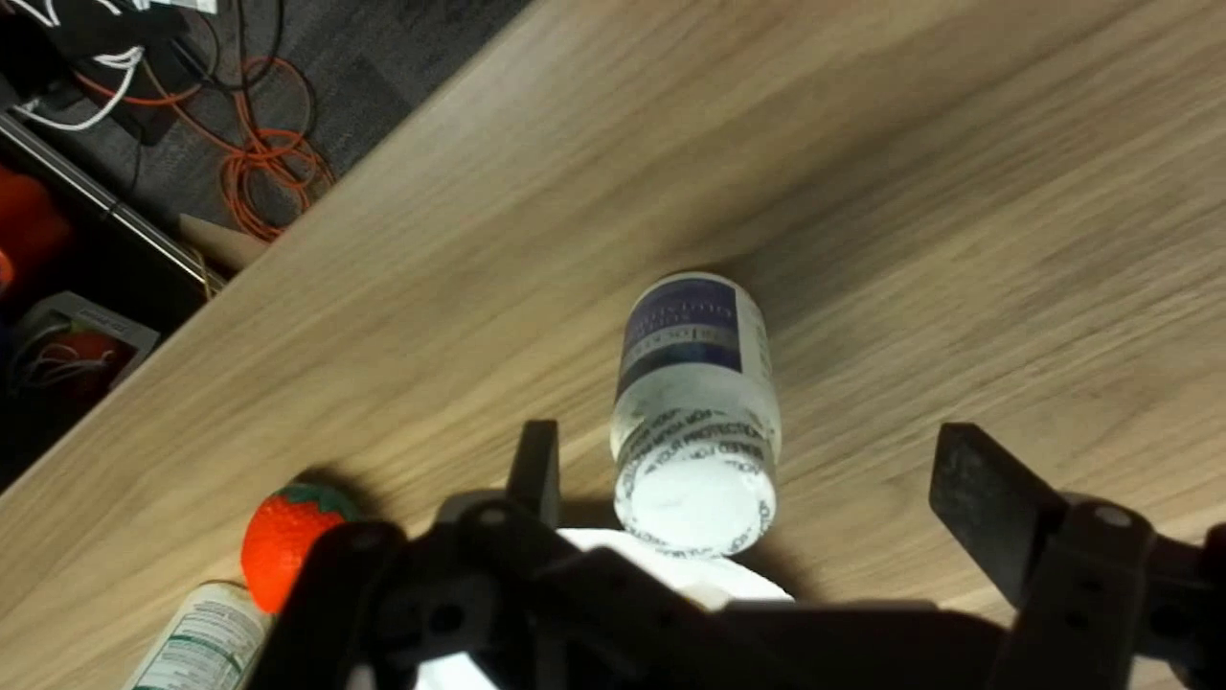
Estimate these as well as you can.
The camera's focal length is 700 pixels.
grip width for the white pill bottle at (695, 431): 4 cm
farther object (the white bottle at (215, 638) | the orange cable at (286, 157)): The orange cable
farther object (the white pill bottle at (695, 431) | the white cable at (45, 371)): The white cable
